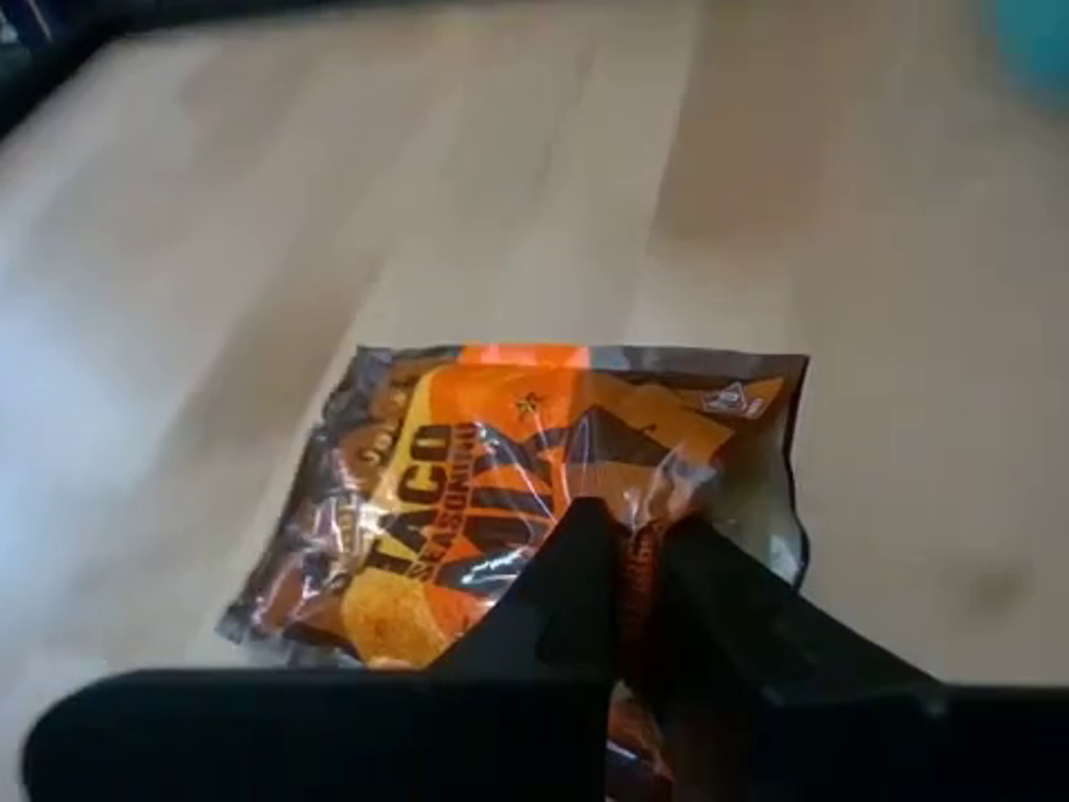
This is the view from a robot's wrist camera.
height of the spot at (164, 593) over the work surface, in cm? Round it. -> 0 cm
